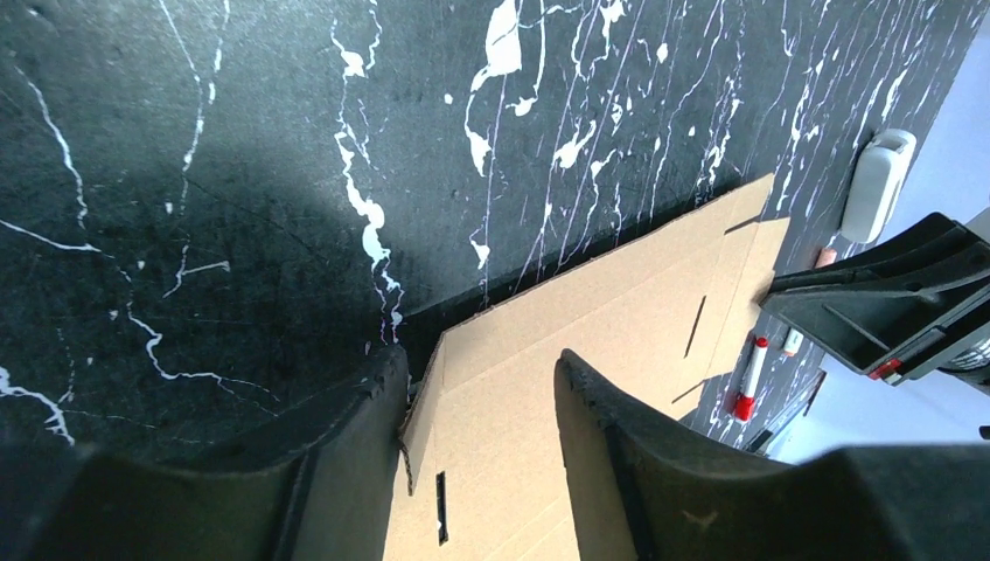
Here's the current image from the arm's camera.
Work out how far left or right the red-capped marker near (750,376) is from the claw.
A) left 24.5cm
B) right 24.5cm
B
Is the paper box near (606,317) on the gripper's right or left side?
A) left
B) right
B
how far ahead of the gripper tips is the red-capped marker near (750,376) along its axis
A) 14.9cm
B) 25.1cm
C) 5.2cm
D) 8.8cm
A
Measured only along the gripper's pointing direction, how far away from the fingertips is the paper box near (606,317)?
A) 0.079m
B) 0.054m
B
